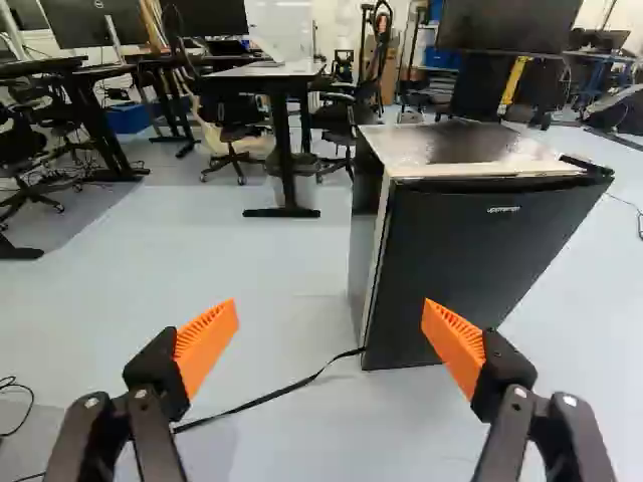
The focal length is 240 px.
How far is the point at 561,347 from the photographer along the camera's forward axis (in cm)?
101.2

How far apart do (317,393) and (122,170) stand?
275.8cm

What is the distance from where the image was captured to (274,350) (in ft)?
3.329

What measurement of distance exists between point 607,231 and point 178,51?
3161 millimetres

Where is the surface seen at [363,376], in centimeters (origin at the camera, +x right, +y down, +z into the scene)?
(12.4, 48.8, 93.6)

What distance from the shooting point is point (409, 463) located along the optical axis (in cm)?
74.0

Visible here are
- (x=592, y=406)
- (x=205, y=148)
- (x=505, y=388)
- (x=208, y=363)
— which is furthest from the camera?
(x=205, y=148)

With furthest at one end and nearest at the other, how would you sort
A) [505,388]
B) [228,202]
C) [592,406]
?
1. [228,202]
2. [592,406]
3. [505,388]

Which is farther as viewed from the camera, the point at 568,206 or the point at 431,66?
the point at 431,66

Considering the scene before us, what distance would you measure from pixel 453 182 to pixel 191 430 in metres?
1.088

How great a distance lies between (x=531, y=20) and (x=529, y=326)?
4.029 m

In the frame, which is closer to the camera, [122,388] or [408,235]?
[408,235]

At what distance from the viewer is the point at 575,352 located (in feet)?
3.263

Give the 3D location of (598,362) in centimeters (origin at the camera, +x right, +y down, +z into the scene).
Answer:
(112.4, 46.6, 97.1)

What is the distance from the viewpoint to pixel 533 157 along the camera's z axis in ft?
1.792

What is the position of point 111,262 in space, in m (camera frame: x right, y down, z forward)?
(-1.341, 0.067, 1.435)

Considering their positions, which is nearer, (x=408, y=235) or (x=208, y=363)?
(x=208, y=363)

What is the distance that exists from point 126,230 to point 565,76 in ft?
19.353

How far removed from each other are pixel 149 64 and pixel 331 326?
93.07 inches

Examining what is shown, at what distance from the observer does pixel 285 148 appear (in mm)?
1372

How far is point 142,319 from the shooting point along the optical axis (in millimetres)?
1134

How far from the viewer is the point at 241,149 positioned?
2741 millimetres

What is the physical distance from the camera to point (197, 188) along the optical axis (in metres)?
2.166
